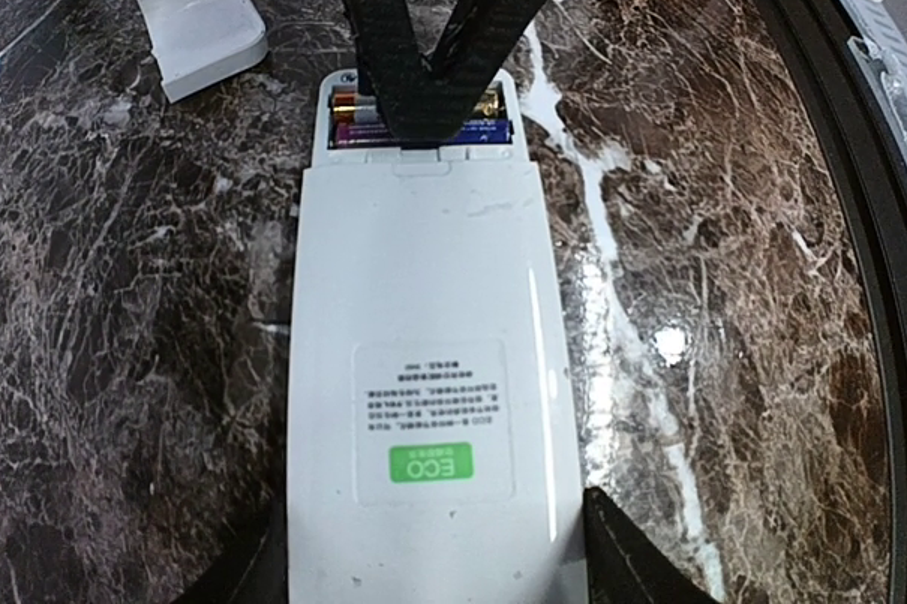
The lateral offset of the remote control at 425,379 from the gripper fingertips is 0.3 centimeters to the left.
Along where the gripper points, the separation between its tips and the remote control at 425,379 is 1.3 centimeters.
